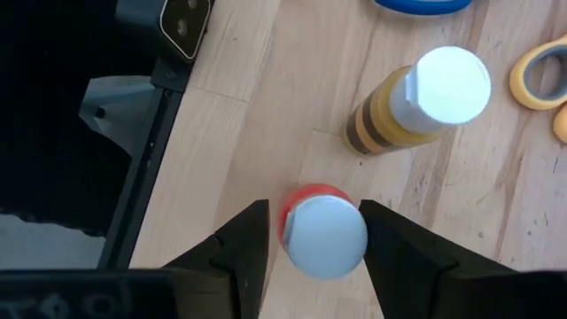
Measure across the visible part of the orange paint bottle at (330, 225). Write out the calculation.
Actual span ≈ 2.5 cm
Edge pixels: (288, 254), (356, 208)
Span in the image = √((356 − 288)² + (254 − 208)²) = 82 px
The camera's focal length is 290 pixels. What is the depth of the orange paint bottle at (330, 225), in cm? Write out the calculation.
Depth = focal length × actual span ÷ span in the image = 290 × 2.5 ÷ 82 = 8.8 cm
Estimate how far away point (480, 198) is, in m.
0.179
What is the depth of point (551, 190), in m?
0.179
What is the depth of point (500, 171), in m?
0.179
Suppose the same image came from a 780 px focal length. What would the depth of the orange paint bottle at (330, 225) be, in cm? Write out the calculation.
Depth = focal length × actual span ÷ span in the image = 780 × 2.5 ÷ 82 = 23.8 cm
